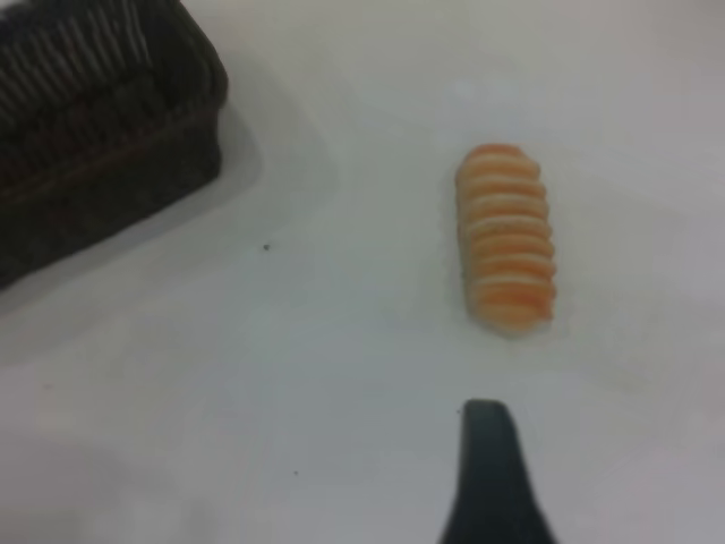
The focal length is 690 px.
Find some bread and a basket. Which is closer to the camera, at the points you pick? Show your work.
Bread: pixel (504, 231), depth ≈ 47.1 cm
Basket: pixel (114, 84), depth ≈ 58.8 cm
Depths: 47.1 < 58.8
Closer: bread
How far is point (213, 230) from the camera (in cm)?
54.5
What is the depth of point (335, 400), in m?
0.467
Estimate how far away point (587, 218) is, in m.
0.518
